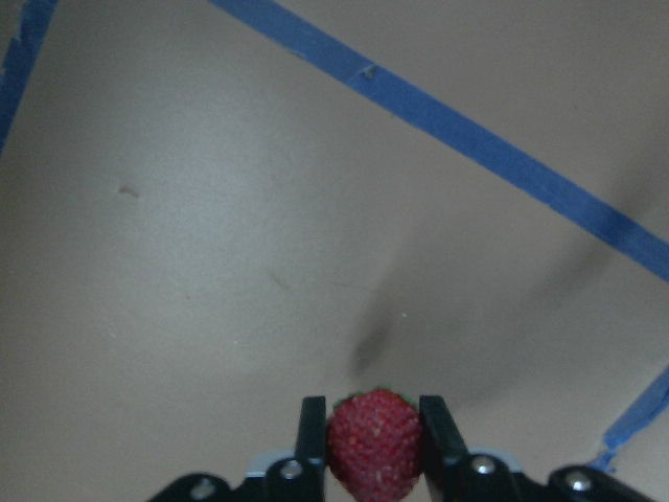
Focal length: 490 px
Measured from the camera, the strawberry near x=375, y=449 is 13.4 centimetres away.
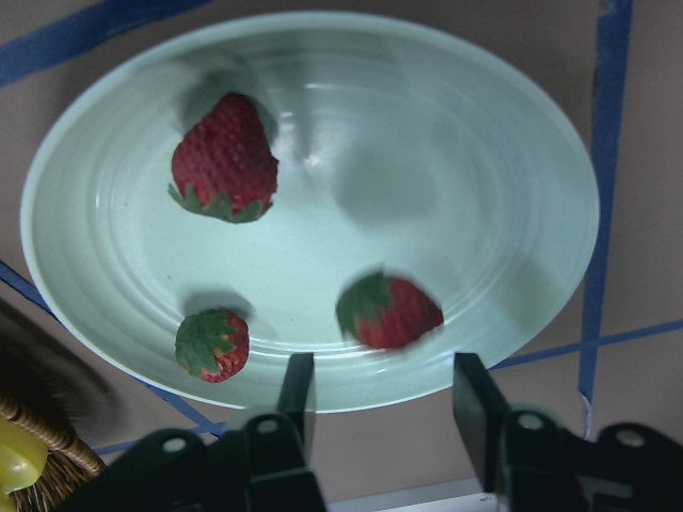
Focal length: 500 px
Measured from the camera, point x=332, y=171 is 16.7 centimetres away.
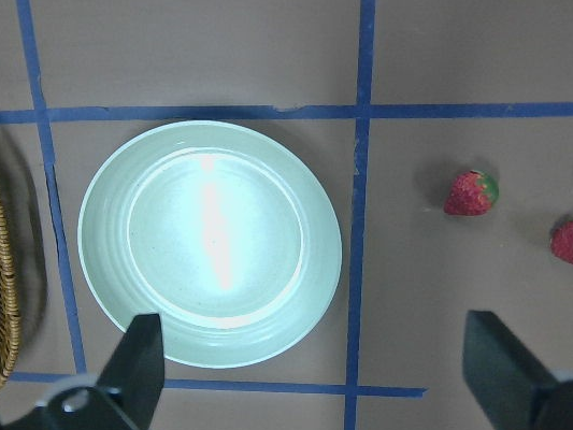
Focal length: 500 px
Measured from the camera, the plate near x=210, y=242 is 38.6 centimetres away.
